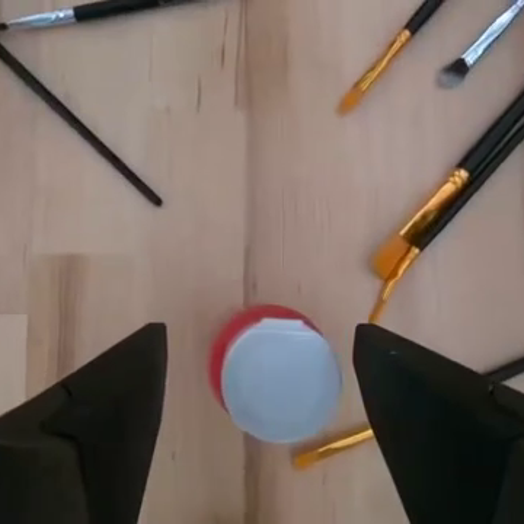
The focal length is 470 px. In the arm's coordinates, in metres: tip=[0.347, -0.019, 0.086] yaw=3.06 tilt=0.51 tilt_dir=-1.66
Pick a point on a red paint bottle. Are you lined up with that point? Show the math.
Red paint bottle: at (271, 373)
Spot straight below the gripper: (264, 348)
Error right in the image ≈ 0.000 m
Error up in the image ≈ -0.005 m
Image right, in the arm's axes = (cos(yaw), sin(yaw)) = (cos(3.06), sin(3.06)) = (-0.997, 0.082)
Image up, in the arm's axes = (-sin(yaw), cos(yaw)) = (-0.082, -0.997)
Move = error right × image right + error up × image up = 0.000 × (-0.997, 0.082) + (-0.005) × (-0.082, -0.997) = (0.000, 0.005) m
New position = tip + move = (0.347, -0.019) + (0.000, 0.005) = (0.347, -0.014) m
Distance to move = √(0.000² + 0.005²) = 0.005 m
Lined up (within 0.02 m)? 0.005 < 0.02, so yes
